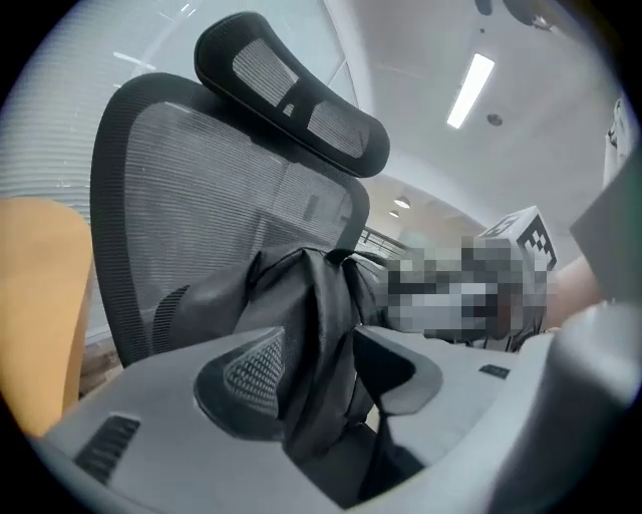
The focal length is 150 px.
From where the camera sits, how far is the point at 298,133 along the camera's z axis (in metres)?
0.206

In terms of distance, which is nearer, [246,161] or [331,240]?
[246,161]

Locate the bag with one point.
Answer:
(310,330)

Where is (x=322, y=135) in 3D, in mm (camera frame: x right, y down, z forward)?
(2, -221, 236)

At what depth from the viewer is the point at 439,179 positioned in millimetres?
2226

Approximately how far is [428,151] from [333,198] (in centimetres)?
319.1

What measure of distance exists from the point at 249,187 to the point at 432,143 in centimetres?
335.7

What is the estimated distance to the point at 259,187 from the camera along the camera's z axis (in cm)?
22.8

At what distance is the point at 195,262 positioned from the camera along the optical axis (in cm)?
18.4

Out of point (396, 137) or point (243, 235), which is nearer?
point (243, 235)

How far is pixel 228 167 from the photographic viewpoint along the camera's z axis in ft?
0.605

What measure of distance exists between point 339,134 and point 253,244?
26.5 cm

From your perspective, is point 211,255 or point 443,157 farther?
point 443,157

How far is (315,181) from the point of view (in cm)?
30.2

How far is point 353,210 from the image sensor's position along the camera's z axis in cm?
38.7

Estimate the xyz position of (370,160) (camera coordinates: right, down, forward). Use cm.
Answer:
(10.1, -19.4, 27.2)

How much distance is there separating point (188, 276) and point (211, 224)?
85 mm

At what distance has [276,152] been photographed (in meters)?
0.228
